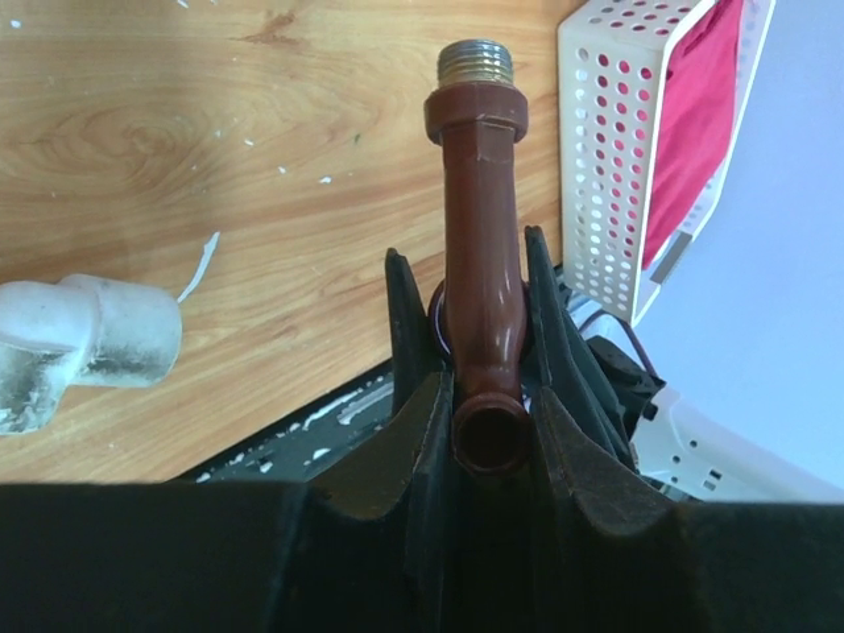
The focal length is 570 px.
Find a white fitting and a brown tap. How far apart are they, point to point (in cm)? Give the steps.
White fitting: at (38, 336), depth ≈ 16.7 cm
Brown tap: at (474, 104), depth ≈ 14.3 cm
Gap across the image ≈ 14.3 cm
Depth gap = 16.7 − 14.3 = 2.4 cm
Straight-line distance = √(gap across the image² + depth gap²) = √(14.3² + 2.4²) = 14.5 cm
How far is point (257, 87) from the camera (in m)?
0.22
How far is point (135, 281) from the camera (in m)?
0.22
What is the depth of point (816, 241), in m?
0.64
